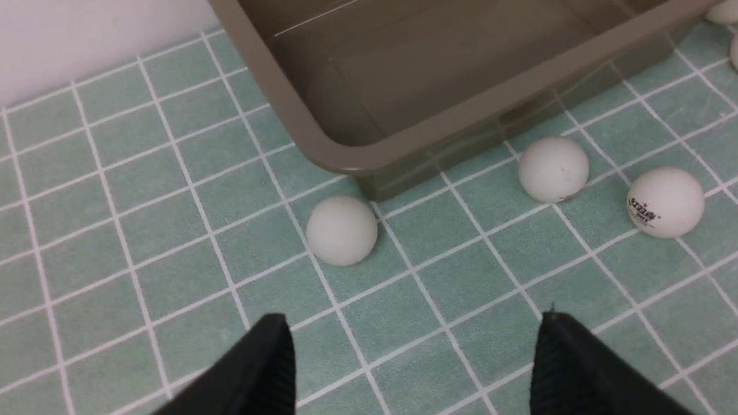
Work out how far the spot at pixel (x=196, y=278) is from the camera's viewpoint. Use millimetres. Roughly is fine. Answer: ~371 millimetres
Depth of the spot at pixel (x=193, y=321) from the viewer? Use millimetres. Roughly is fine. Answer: ~357 millimetres
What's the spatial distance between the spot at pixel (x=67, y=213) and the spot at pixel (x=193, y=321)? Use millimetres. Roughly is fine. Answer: ~114 millimetres
